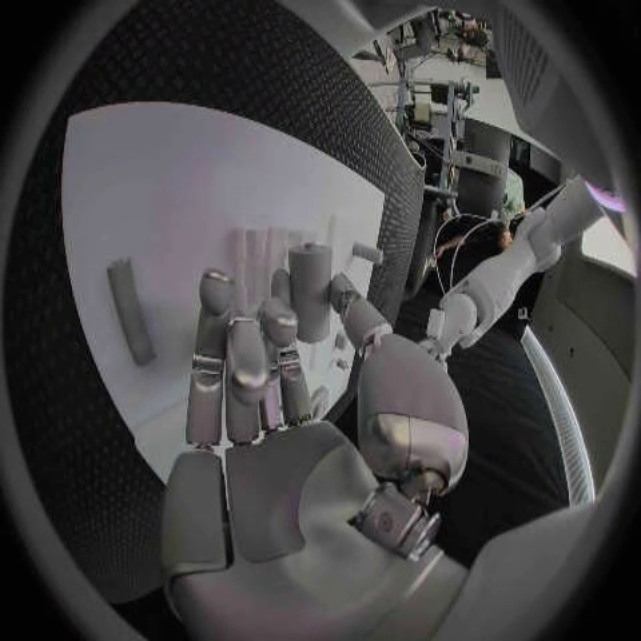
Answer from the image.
depth from camera for point (233,190) -> 10.3 cm
Does the gap between the lens and point (391,241) exceed 16 cm? -> yep
What's the range from the camera to point (361,184)? -> 21.6 cm
At what distance from the camera does point (414,327) appear? -> 177.6 cm
distance camera point (249,233) -> 12.1 cm
